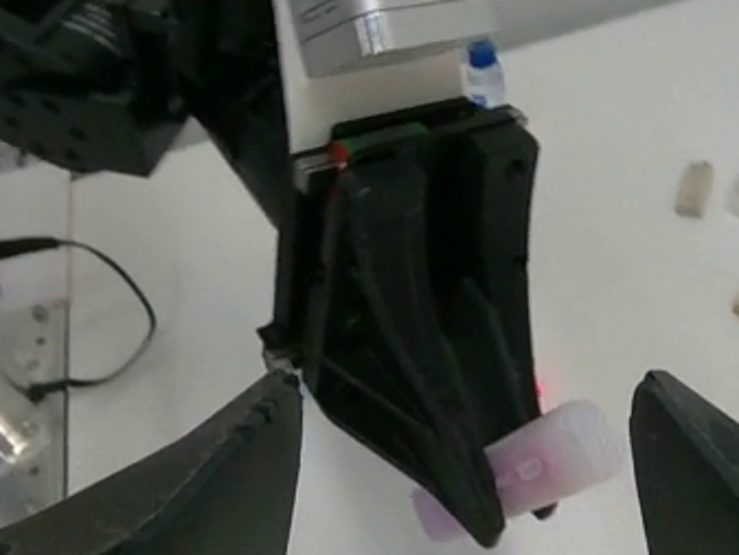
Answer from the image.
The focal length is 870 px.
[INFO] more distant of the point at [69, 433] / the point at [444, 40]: the point at [69, 433]
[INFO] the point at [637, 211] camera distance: 66.3 centimeters
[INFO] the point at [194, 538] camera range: 9.5 centimeters
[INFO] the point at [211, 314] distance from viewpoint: 67.8 centimeters
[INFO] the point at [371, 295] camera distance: 25.1 centimeters
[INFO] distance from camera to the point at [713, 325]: 57.4 centimeters
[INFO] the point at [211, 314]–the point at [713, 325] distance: 37.1 centimeters
